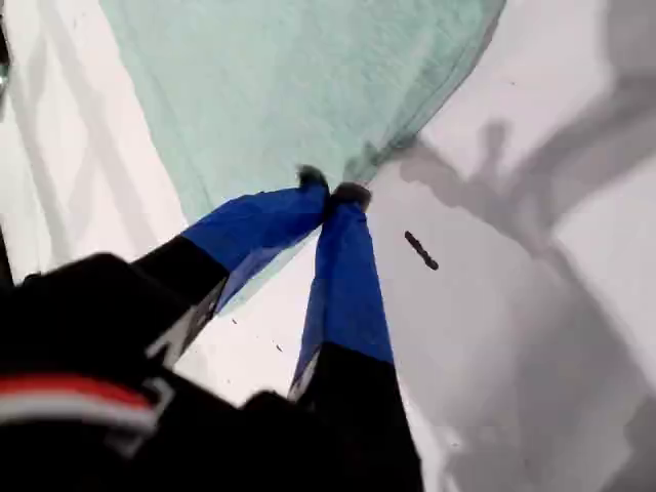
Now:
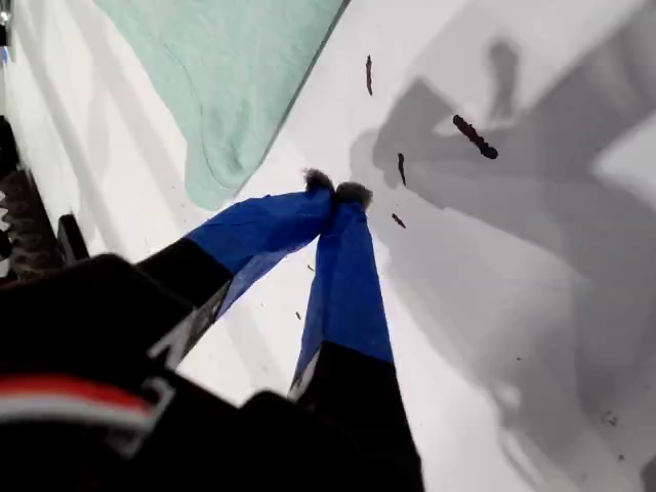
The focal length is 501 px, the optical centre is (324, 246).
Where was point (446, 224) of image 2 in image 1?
[421, 330]
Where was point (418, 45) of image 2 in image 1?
[410, 194]
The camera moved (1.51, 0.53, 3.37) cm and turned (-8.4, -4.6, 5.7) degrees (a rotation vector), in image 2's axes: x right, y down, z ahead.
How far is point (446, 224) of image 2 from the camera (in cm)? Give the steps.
In image 1: (421, 330)
Lens distortion: small
Without the rotation = (421, 330) rotated by (8.4, 4.6, -5.7) degrees = (466, 245)
Parallax in y = 245 - 224 = 21 px
Pixels from centre = 245 - 246 = -1 px
Depth = (focal length * move down - pixels from centre * move ahead) / parallax = (501 * 0.53 - (-1) * 3.37) / 21 = (265.53 - (-3.37)) / 21 = 268.9 / 21 = 12.8 cm
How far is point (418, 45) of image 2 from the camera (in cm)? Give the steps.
In image 1: (410, 194)
Lens distortion: small
Without the rotation = (410, 194) rotated by (8.4, 4.6, -5.7) degrees = (445, 106)
Parallax in y = 106 - 45 = 61 px
Pixels from centre = 106 - 246 = -140 px
Depth = (focal length * move down - pixels from centre * move ahead) / parallax = (501 * 0.53 - (-140) * 3.37) / 61 = (265.53 - (-471.8)) / 61 = 737.33 / 61 = 12.1 cm
